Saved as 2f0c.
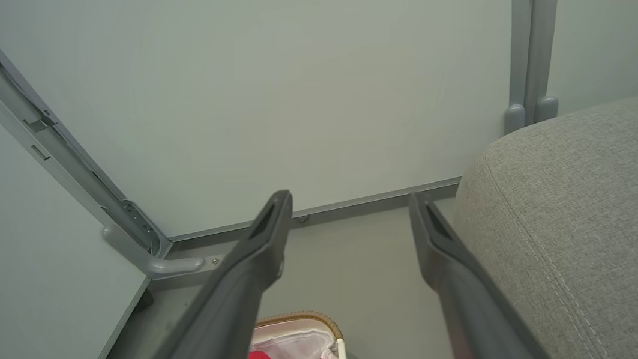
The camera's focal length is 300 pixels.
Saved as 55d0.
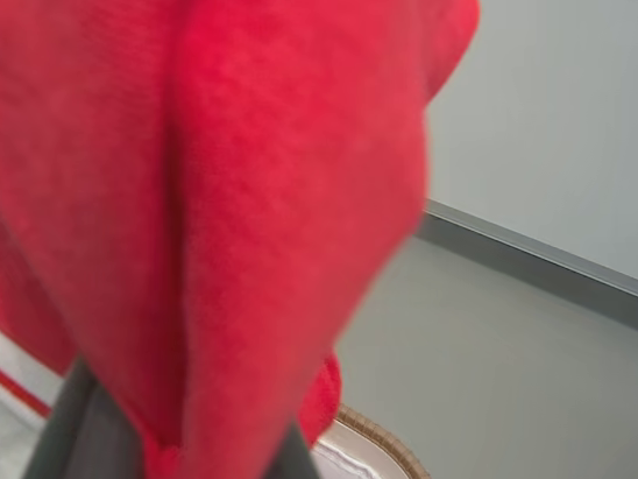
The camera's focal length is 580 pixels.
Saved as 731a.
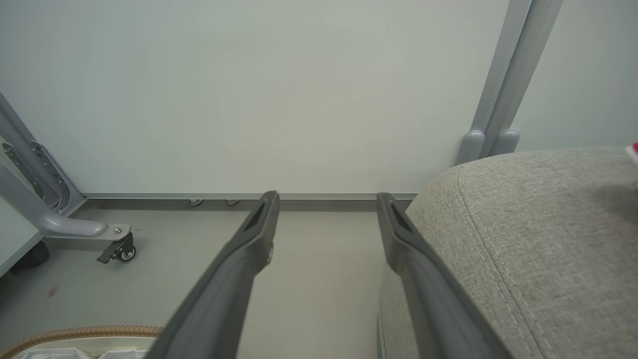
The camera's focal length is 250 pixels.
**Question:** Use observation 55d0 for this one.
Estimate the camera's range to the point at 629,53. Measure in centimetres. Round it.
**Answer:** 53cm.

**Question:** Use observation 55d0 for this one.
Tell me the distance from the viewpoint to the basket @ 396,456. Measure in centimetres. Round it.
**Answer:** 41cm.

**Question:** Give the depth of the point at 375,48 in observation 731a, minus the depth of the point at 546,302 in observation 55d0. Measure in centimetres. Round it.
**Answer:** -34cm.

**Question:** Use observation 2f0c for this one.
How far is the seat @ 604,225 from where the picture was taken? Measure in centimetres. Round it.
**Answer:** 21cm.

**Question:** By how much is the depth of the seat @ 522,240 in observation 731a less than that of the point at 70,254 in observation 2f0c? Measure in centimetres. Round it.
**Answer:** 47cm.

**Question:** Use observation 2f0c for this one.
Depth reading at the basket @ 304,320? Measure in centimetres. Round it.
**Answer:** 46cm.

